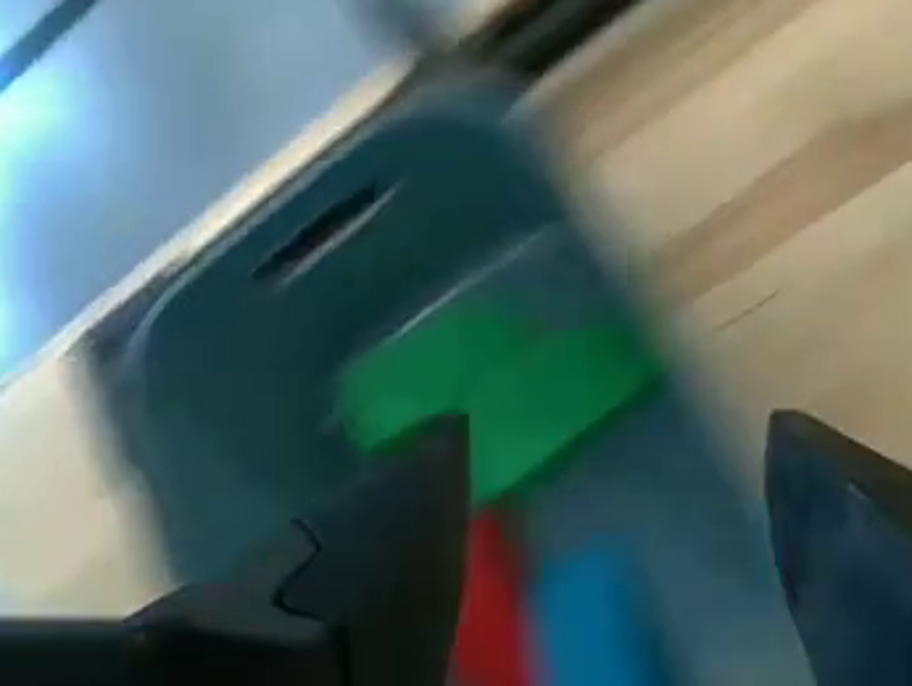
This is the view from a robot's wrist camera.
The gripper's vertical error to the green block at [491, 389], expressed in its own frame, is 6.2 centimeters down.
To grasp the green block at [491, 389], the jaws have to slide left.
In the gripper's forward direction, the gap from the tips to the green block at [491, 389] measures 15.0 centimeters.
